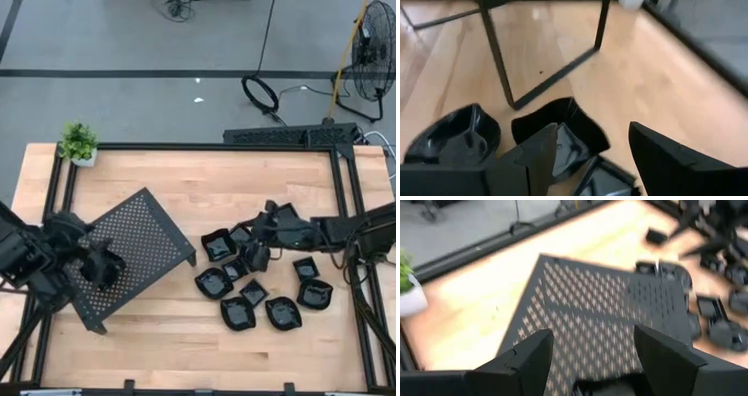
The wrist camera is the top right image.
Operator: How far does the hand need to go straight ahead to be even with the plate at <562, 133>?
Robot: 8.8 cm.
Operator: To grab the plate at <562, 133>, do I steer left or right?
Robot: Left.
